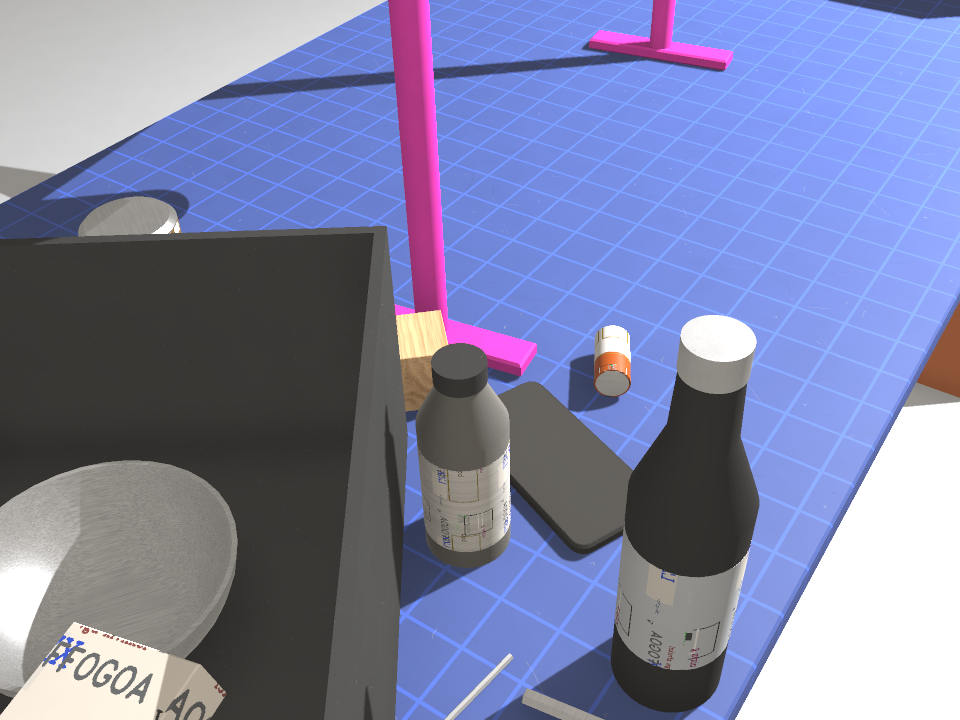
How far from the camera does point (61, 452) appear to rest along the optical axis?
69.2cm

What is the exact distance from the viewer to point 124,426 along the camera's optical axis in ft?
2.23

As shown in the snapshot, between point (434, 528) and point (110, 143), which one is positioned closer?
point (434, 528)

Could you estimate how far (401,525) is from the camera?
622mm

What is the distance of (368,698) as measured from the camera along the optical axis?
425mm

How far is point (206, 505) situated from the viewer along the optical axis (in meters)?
0.59

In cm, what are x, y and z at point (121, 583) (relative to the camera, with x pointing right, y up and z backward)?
(-21.2, -13.2, -60.2)

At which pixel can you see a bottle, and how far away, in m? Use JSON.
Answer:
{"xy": [688, 527], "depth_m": 0.445}

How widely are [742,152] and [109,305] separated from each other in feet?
2.06

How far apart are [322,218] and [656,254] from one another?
0.30 metres

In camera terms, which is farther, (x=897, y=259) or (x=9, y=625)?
(x=897, y=259)

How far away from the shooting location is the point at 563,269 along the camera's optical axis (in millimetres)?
845

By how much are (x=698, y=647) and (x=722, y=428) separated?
0.14 metres

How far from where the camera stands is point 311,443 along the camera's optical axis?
693 mm

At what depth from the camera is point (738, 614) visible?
0.58 m

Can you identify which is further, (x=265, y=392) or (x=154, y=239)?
(x=265, y=392)

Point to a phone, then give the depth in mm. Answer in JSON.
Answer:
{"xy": [564, 469], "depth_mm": 661}

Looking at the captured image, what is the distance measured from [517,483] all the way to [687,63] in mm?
667

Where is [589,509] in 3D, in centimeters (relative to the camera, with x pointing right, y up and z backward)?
(6.8, -9.3, -63.4)
